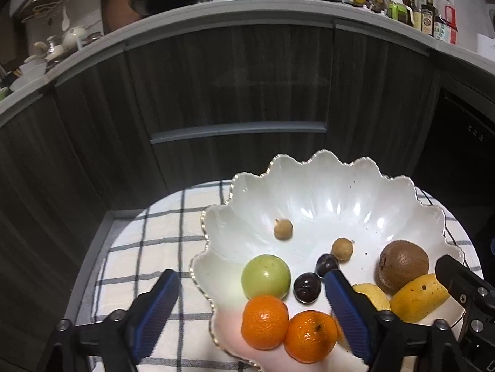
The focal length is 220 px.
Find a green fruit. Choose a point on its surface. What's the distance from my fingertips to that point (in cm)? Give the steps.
Where the fingertips would meet: at (251, 270), depth ≈ 13.1 cm
Green fruit: at (265, 277), depth ≈ 18.1 cm
Forward = object depth − fingertip depth = 18.1 − 13.1 = 5.0 cm
Right of the fingertips ≈ 1.2 cm
Down from the fingertips ≈ 1.9 cm
Distance = √(forward² + right² + down²) = √(5.0² + 1.2² + 1.9²) = 5.5 cm
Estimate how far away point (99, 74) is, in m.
0.445
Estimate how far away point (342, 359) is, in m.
0.157
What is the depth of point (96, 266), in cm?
78.4
